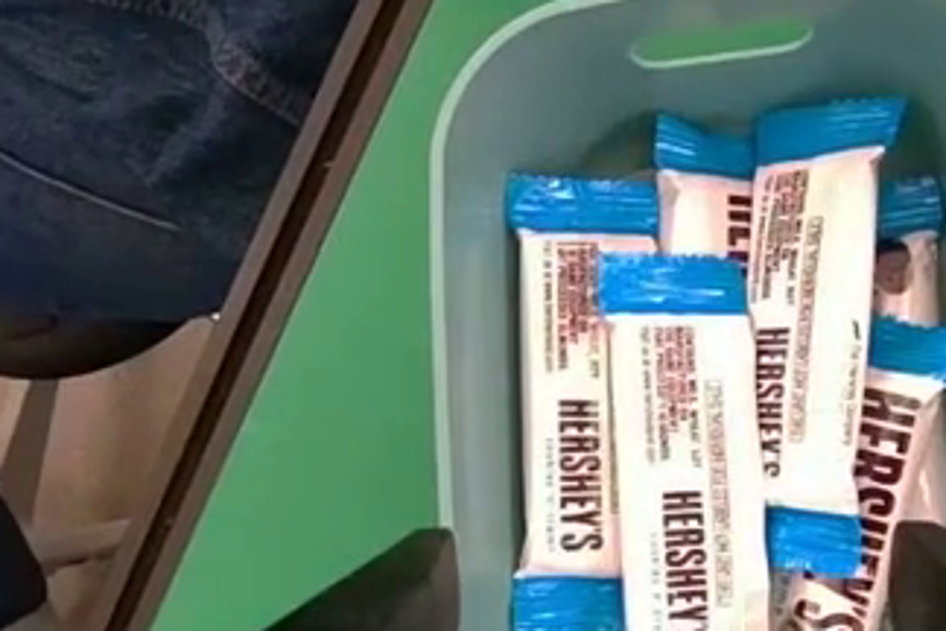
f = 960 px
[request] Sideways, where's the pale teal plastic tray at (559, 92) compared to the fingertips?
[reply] left 1.4 cm
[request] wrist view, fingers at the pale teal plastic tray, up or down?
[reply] up
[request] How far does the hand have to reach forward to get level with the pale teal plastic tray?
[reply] 10.3 cm
